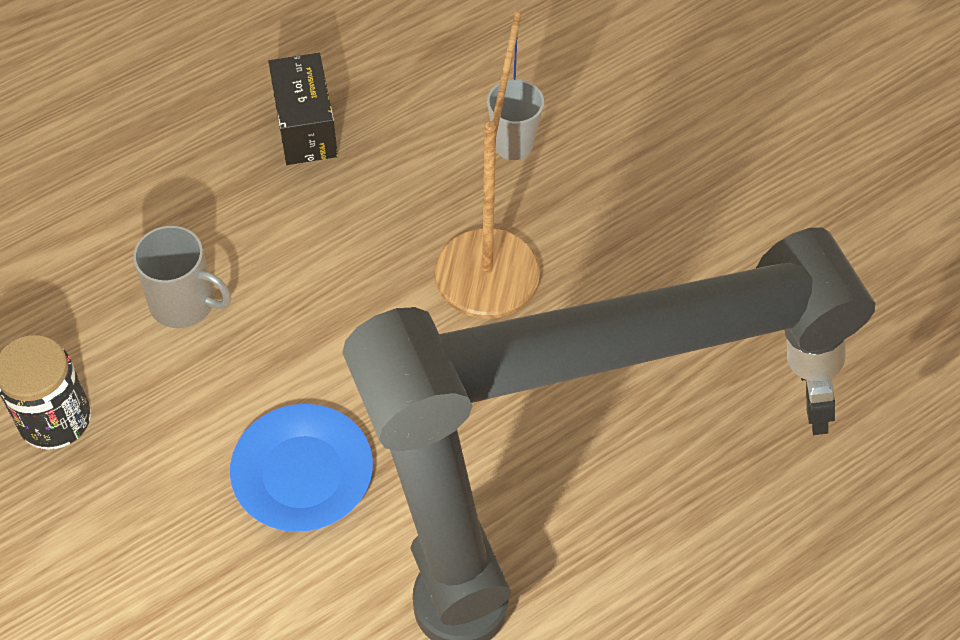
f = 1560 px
Prompt: How far from the camera would you say the jar near (43,392) is? Give it in feet. Format: JSON
Response: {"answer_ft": 5.7}

Prompt: Which one's further back, the spot at (392,333) or the cup near (517,118)? Format: JSON
Response: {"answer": "cup near (517,118)"}

Prompt: Roughly how far is the spot at (72,413) from the box near (303,108) in the actual scene? Give it in feet. Format: JSON
Response: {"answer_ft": 1.7}

